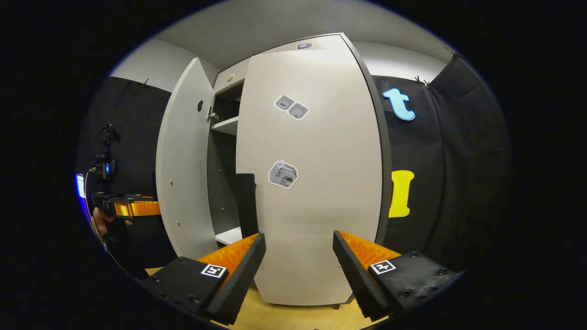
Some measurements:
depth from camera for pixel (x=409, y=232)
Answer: 61.0 centimetres
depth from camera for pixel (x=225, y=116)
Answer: 51.2 centimetres
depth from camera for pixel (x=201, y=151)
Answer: 41.7 centimetres
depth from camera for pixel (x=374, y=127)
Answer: 22.3 centimetres
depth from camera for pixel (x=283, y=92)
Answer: 28.8 centimetres
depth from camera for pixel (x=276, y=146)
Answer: 28.6 centimetres
